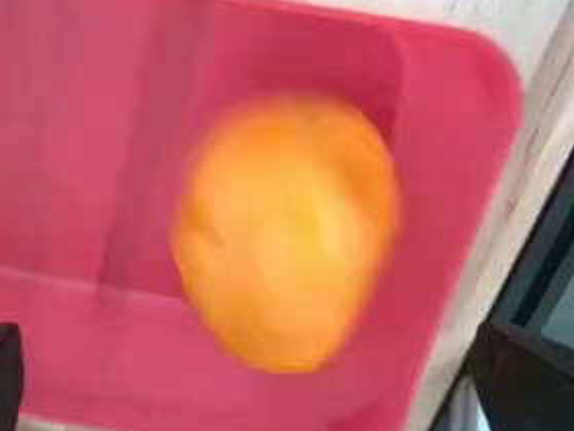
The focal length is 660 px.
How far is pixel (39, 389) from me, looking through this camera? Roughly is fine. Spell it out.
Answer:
Nineteen centimetres.
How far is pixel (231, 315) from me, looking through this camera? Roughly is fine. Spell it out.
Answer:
Eighteen centimetres.
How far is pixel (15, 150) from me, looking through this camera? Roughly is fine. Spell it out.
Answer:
Twenty-two centimetres.
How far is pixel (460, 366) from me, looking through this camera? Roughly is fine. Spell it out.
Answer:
Twenty-seven centimetres.
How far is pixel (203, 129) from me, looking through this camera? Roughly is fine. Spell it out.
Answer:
Twenty-two centimetres.
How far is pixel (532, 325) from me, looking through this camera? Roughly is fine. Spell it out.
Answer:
Twenty-six centimetres.
